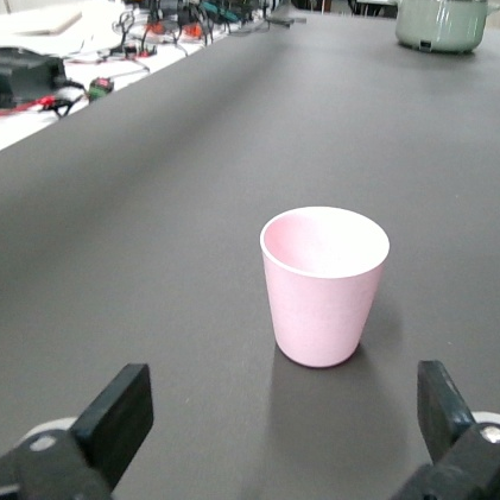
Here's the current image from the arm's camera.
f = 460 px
- How wide is the pink cup at (324,253), for grasping purposes?
A. 414mm
B. 224mm
C. 121mm
D. 66mm
- D.
- The pink cup at (324,253) vs the white pot at (443,13), which is nearer the lens?
A. the pink cup
B. the white pot
- A.
- What's the biggest dimension of the pink cup at (324,253)?
A. 60mm
B. 101mm
C. 168mm
- B.
